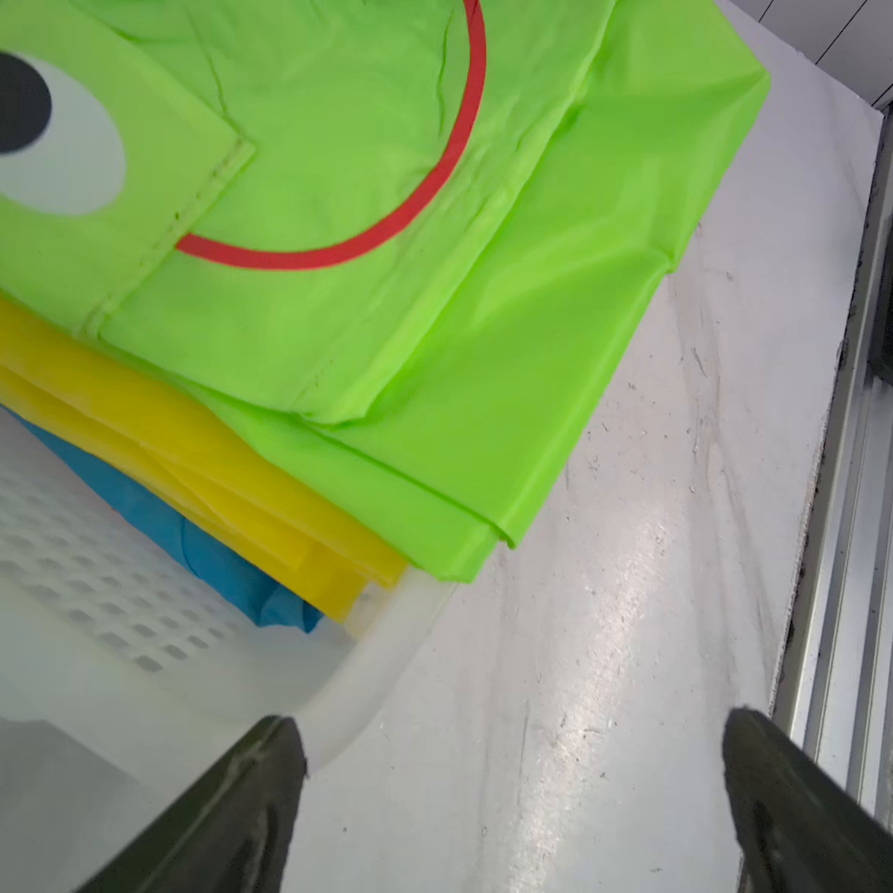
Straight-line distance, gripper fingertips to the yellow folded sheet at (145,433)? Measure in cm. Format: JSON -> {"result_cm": 13.5}
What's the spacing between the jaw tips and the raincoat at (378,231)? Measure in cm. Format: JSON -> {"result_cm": 13.8}
